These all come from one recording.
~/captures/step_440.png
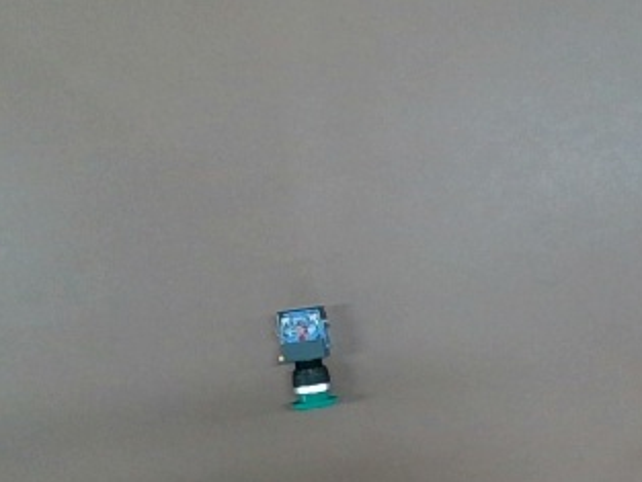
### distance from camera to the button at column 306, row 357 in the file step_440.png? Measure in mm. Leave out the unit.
606

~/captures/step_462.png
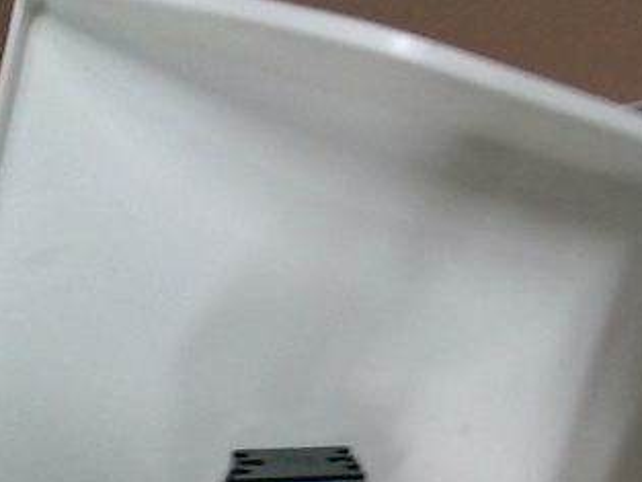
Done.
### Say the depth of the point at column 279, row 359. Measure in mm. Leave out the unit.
222

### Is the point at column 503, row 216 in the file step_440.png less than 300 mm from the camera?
nope

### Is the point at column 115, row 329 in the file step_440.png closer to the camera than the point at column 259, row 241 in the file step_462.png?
nope

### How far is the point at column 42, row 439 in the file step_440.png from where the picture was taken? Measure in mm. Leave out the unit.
674

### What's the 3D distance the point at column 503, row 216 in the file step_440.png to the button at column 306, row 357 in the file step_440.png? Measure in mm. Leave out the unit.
187

